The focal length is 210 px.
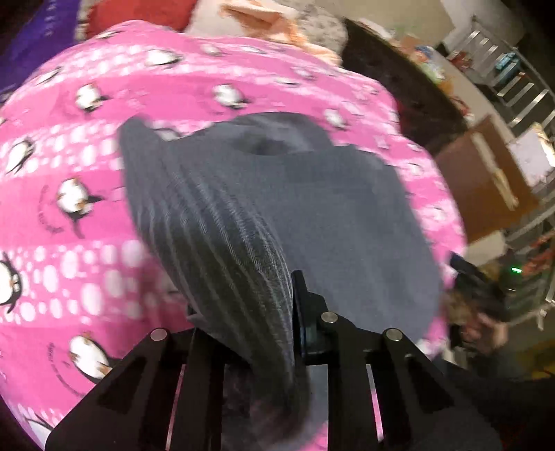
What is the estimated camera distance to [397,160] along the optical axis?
463 mm

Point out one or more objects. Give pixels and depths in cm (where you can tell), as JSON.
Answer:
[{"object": "grey striped garment", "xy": [312, 208], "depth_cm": 21.3}, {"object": "dark handle", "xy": [482, 312]}, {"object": "pink penguin blanket", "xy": [69, 156]}]

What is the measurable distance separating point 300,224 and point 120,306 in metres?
0.173

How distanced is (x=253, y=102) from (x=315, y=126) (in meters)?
0.095

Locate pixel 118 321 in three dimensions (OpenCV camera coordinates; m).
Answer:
(-0.119, 0.072, 0.117)

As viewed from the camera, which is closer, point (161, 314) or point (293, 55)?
point (161, 314)

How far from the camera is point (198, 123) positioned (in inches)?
8.99

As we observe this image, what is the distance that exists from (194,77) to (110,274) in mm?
255

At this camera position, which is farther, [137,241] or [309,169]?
[309,169]

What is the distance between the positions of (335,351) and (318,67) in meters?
0.576

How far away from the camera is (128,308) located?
12.8 cm

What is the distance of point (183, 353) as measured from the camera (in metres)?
0.062

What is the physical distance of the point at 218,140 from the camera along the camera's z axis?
0.618ft

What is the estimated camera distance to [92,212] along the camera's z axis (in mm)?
136

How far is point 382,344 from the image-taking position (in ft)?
0.206

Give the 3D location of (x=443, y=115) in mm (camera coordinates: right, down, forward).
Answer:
(744, -494, 631)

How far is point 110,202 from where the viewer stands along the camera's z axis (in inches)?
5.92

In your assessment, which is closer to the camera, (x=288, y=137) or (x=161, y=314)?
(x=161, y=314)
